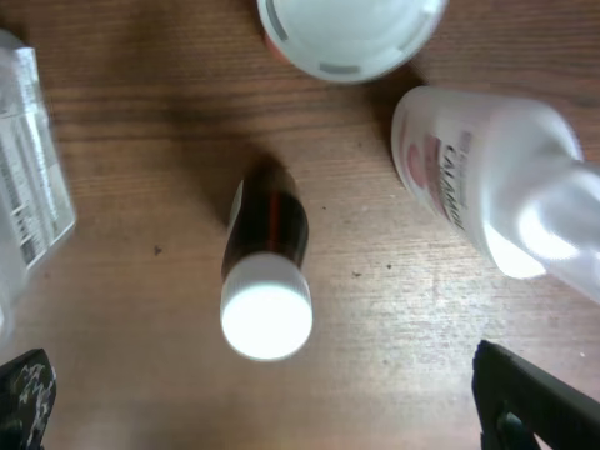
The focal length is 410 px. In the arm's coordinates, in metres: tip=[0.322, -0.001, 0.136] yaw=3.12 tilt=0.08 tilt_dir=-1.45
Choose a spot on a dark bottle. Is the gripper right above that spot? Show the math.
Dark bottle: pixel (268, 319)
Spot straight below the gripper: (247, 302)
Error right in the image: about 0.007 m
Error up in the image: about -0.006 m
Image right, in the arm's axes = (cos(yaw), sin(yaw)) = (cos(3.12), sin(3.12)) = (-1.000, 0.022)
Image up, in the arm's axes = (-sin(yaw), cos(yaw)) = (-0.022, -1.000)
Move = error right * image right + error up * image up = 0.007 * (-1.000, 0.022) + (-0.006) * (-0.022, -1.000) = (-0.007, 0.006) m
Goal = tip + move = (0.322, -0.001) + (-0.007, 0.006) = (0.315, 0.005) m
Length of the move = sqrt((-0.007)^2 + 0.006^2) = 0.009 m
Lined up (within 0.02 m)? 0.009 < 0.02, so yes
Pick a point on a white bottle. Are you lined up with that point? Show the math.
White bottle: pixel (551, 213)
Spot straight below the gripper: (247, 302)
Error right in the image: about 0.081 m
Error up in the image: about 0.032 m
Image right, in the arm's axes = (cos(yaw), sin(yaw)) = (cos(3.12), sin(3.12)) = (-1.000, 0.022)
Image up, in the arm's axes = (-sin(yaw), cos(yaw)) = (-0.022, -1.000)
Move = error right * image right + error up * image up = 0.081 * (-1.000, 0.022) + 0.032 * (-0.022, -1.000) = (-0.082, -0.030) m
Goal = tip + move = (0.322, -0.001) + (-0.082, -0.030) = (0.240, -0.031) m
Length of the move = sqrt((-0.082)^2 + (-0.030)^2) = 0.087 m
Lined up (within 0.02 m)? 0.087 >= 0.02, so no
